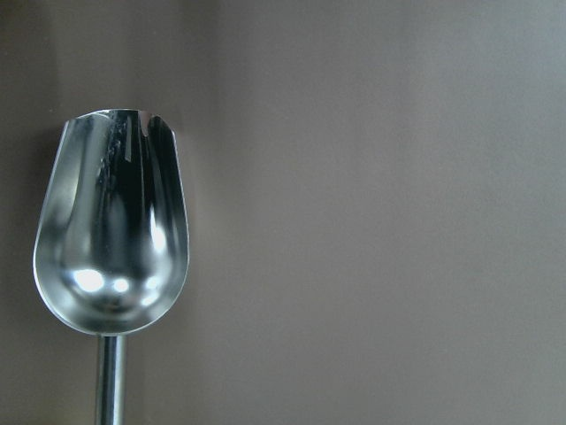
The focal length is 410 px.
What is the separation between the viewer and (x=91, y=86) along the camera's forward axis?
28.0 centimetres

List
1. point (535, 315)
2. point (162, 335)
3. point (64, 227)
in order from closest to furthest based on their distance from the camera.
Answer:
1. point (64, 227)
2. point (162, 335)
3. point (535, 315)

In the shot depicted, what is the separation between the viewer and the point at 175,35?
0.915ft

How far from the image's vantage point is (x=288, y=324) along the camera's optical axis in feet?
1.062

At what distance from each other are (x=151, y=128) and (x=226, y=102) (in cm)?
5.5

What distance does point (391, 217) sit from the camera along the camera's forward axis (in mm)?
316

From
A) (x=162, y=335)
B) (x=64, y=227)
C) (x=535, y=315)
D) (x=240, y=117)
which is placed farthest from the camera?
(x=535, y=315)

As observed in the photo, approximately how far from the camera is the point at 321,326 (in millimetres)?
326

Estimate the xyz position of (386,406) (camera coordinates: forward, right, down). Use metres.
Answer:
(0.345, 0.087, 0.165)

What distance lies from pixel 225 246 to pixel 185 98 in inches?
4.34

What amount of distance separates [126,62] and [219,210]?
120 millimetres

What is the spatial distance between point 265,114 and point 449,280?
7.71 inches

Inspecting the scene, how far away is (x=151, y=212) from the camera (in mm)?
275

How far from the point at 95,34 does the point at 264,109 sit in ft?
0.405

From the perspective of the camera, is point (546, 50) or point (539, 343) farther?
point (539, 343)

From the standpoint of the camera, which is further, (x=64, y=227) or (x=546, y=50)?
(x=546, y=50)

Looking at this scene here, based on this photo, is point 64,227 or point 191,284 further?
point 191,284

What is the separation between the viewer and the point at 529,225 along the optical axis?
32.8 cm

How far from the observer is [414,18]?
0.955 ft

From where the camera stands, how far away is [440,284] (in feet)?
1.082

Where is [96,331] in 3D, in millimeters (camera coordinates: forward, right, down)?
(261, -120, 77)

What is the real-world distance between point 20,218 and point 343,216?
0.234 metres

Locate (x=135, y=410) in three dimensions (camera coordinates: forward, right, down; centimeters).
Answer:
(32.5, -11.8, 15.8)
